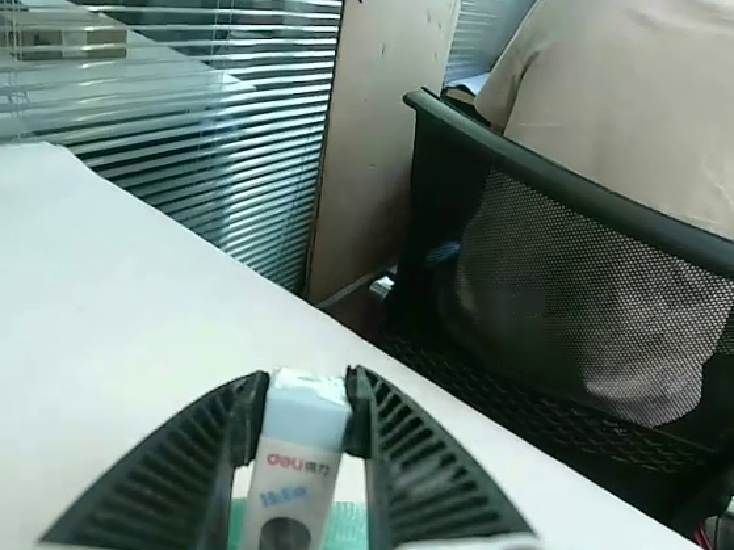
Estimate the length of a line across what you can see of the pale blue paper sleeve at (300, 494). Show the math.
Physical size ~ 1.8 cm
Opposite edges: (250, 485), (332, 501)
Size in the image = sqrt((332 - 250)**2 + (501 - 485)**2) = 84 px
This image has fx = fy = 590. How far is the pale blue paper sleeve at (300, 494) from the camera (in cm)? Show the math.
Distance = focal length * physical size / size in the image = 590 * 1.8 / 84 = 12.6 cm
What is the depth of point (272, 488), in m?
0.13
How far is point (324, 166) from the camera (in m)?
1.19
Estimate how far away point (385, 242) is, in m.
1.52
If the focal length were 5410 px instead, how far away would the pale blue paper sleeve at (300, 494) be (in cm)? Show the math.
Distance = focal length * physical size / size in the image = 5410 * 1.8 / 84 = 115.9 cm
